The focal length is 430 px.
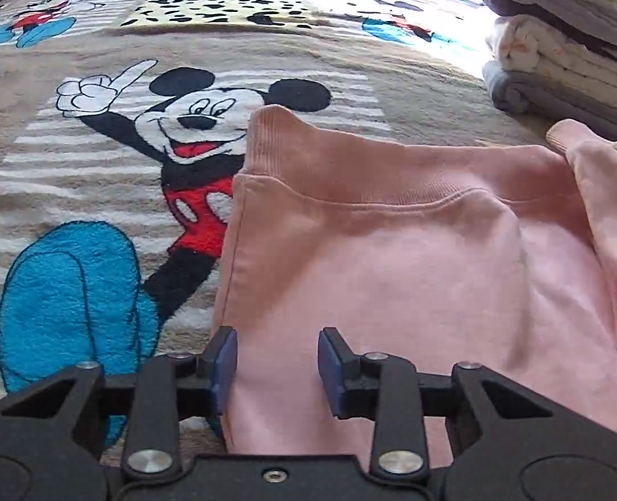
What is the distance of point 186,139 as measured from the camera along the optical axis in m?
0.283

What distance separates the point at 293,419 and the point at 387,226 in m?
0.124

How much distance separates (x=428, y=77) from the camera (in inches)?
16.93

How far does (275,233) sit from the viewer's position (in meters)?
0.198

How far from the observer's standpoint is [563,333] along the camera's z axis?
197 mm

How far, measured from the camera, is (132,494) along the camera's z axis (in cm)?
5.1

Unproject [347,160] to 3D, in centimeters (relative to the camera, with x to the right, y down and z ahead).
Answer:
(2.3, -5.1, 23.7)

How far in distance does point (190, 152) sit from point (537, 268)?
0.234 metres

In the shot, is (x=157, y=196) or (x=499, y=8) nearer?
(x=157, y=196)

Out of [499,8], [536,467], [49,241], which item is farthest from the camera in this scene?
[499,8]

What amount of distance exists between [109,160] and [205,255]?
11.5 cm

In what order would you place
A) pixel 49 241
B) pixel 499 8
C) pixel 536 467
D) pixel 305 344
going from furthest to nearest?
pixel 499 8
pixel 49 241
pixel 305 344
pixel 536 467

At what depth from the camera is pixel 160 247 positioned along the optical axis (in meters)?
0.209

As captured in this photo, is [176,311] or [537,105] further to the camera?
[537,105]

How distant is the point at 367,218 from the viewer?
233 millimetres

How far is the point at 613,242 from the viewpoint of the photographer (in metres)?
0.215

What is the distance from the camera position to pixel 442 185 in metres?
0.256

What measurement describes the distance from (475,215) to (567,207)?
107mm

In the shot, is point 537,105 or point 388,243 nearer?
point 388,243

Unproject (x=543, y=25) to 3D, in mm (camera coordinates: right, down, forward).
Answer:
(258, -237, 356)

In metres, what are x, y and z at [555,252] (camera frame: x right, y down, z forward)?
(0.165, 0.002, 0.248)

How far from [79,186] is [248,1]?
521mm

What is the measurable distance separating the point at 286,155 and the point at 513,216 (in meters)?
0.142
